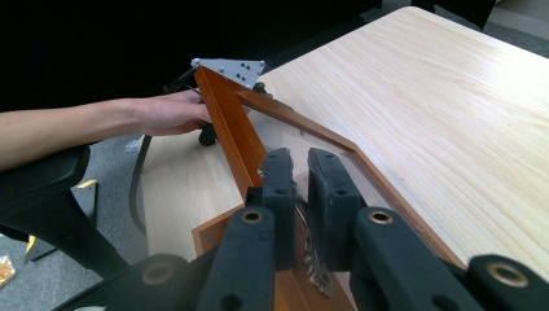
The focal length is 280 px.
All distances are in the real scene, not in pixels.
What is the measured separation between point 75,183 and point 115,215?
109.8cm

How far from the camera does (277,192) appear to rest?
83 mm

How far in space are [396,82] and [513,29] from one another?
1516 millimetres

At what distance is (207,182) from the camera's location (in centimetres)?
41.0

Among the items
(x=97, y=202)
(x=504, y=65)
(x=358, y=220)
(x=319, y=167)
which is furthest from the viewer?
(x=97, y=202)

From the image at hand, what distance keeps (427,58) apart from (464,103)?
0.112 meters

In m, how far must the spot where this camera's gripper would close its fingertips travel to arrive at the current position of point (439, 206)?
0.260

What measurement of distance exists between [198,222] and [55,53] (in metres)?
0.738

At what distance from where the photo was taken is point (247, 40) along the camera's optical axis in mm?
1012

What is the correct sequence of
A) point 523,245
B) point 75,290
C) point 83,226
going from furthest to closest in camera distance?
point 75,290 → point 83,226 → point 523,245

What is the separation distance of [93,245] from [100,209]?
3.392 ft

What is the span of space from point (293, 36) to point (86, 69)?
2.330ft

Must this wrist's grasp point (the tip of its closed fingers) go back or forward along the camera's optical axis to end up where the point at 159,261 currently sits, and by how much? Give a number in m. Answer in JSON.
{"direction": "back", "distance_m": 0.053}

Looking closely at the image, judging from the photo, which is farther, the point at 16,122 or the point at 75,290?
the point at 75,290

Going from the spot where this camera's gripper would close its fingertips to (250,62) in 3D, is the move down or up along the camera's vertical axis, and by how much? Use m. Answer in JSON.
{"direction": "up", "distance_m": 0.119}

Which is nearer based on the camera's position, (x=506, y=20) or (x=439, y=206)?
(x=439, y=206)

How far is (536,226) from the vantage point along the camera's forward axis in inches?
10.57

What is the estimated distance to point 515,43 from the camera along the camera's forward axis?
1.359 m

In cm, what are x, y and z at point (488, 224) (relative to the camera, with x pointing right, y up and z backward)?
(21.5, -7.0, -27.9)

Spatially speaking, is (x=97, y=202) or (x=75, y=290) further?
(x=97, y=202)

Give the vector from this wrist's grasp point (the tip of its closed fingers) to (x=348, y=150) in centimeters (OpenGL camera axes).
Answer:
(8.0, 1.2, -22.0)

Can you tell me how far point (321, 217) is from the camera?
8.5cm

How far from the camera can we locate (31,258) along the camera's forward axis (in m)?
1.249

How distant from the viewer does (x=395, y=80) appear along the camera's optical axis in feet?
1.448

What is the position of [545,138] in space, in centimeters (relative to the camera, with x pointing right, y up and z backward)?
(31.1, 2.0, -32.0)

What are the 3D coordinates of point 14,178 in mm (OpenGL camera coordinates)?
(-332, -29, -358)

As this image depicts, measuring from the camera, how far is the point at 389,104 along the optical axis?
0.414 m
